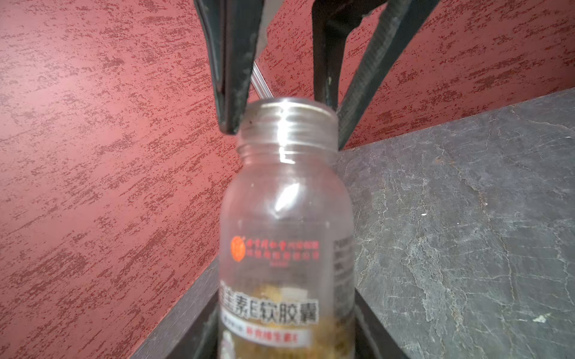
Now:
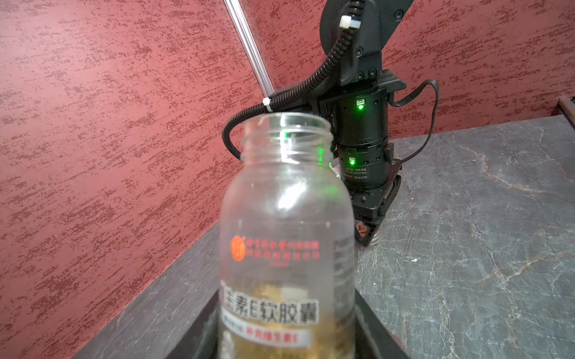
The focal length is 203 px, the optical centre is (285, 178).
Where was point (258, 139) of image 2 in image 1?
moved
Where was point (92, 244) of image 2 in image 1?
[57, 308]
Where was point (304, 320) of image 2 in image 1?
moved
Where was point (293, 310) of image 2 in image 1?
moved
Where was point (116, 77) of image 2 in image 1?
[80, 96]
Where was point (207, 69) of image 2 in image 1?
[194, 78]
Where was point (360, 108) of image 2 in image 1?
moved
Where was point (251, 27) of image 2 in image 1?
hidden
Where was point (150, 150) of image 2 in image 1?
[129, 179]
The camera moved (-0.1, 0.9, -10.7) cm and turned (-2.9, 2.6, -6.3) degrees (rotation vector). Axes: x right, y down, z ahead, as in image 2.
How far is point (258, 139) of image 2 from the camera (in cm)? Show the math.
Same point in image 1: it moved, so can't triangulate
Estimated depth ≈ 6.9 cm
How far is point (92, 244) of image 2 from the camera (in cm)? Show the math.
Same point in image 1: (57, 308)
Lens distortion: small, but non-square pixels can throw off triangulation
Estimated depth ≈ 43.8 cm
